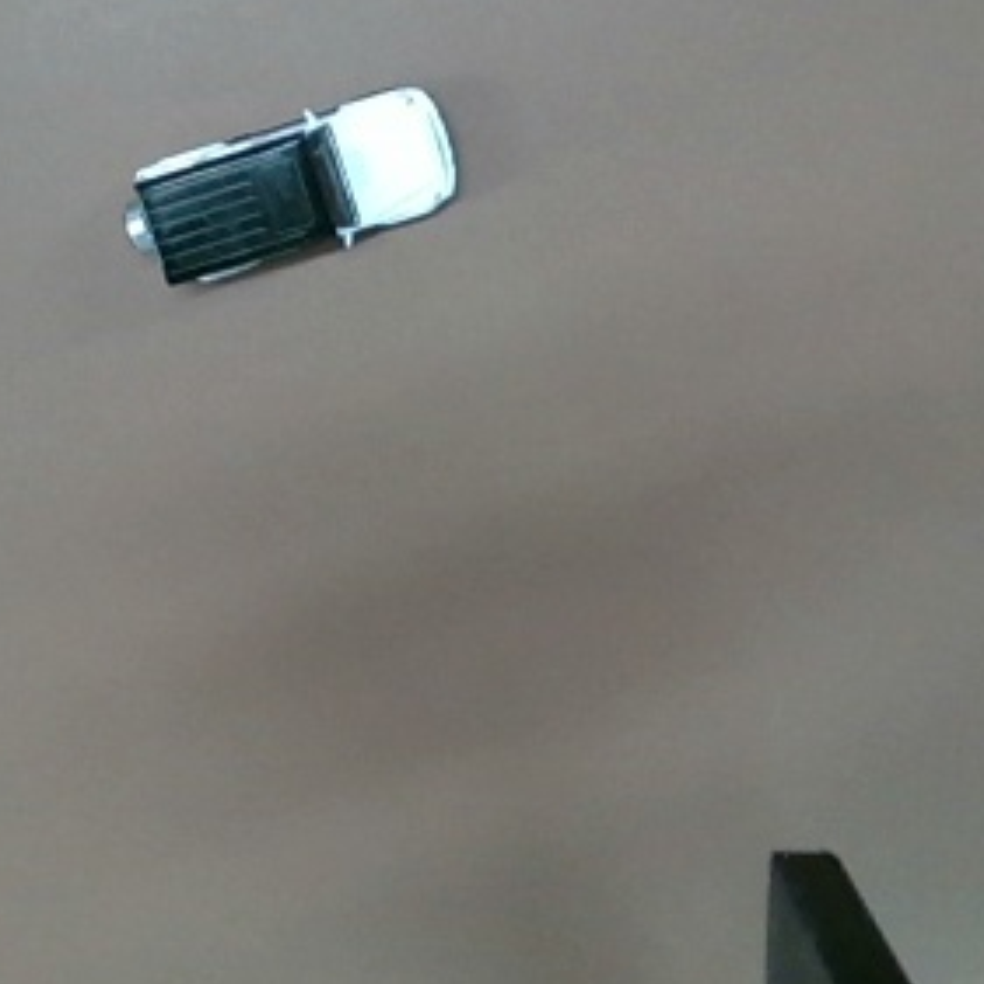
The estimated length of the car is 0.136 meters.
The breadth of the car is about 0.050 meters.
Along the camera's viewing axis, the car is 0.548 meters out.
